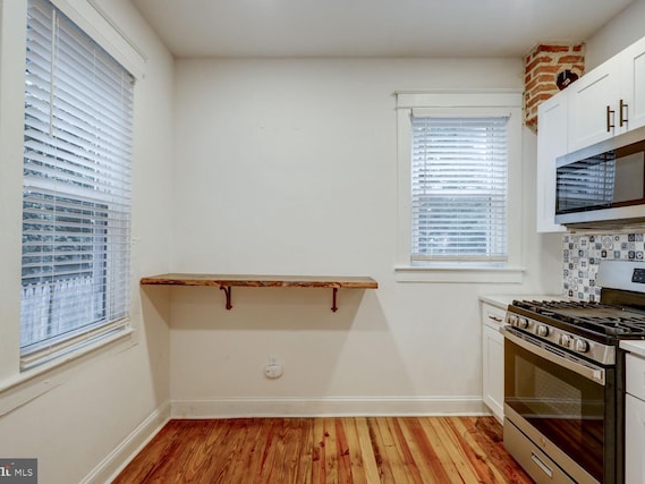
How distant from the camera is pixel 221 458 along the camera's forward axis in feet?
6.83

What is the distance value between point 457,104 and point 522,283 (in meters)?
1.40

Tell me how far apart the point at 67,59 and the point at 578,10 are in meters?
2.78

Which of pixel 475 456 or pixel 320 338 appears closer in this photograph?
pixel 475 456

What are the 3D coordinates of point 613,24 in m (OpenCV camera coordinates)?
(1.80, -1.35, 2.21)

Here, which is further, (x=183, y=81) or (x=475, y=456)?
(x=183, y=81)

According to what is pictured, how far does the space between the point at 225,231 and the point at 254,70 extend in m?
1.22

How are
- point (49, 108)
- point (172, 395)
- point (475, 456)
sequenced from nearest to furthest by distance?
point (49, 108)
point (475, 456)
point (172, 395)

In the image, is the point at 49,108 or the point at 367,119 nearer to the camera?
the point at 49,108

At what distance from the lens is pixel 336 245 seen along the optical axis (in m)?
2.65

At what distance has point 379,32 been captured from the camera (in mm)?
2329

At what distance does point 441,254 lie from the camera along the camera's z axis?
2.65 metres

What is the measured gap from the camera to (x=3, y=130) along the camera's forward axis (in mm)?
1228

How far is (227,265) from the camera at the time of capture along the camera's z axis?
2647 mm

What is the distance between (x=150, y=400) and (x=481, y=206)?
2.67m

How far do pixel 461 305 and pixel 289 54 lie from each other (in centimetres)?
223

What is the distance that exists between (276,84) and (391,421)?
2586 mm

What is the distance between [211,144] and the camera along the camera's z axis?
8.72ft

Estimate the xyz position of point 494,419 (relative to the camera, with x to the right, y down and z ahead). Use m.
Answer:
(1.22, 1.26, 2.53)

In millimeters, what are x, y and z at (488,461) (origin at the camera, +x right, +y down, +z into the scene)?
(955, 1269, 2060)

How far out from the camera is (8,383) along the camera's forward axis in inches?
49.5

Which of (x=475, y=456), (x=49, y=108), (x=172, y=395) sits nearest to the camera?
(x=49, y=108)

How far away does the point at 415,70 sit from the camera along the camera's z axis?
8.69 ft
